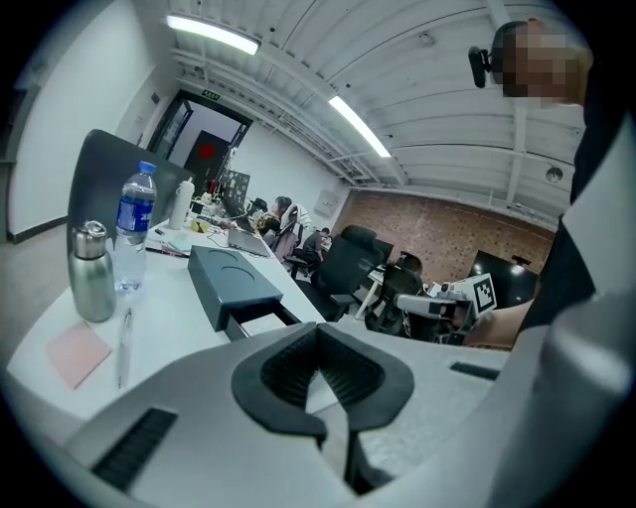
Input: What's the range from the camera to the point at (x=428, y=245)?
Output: 229.6 cm
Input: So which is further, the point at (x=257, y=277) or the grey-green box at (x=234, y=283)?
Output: the point at (x=257, y=277)
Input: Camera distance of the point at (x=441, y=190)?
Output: 216.5 cm
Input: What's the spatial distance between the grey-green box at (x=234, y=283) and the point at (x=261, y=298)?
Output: 6.5 cm
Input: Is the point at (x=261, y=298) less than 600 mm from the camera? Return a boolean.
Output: true
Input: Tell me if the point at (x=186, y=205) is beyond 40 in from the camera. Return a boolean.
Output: false
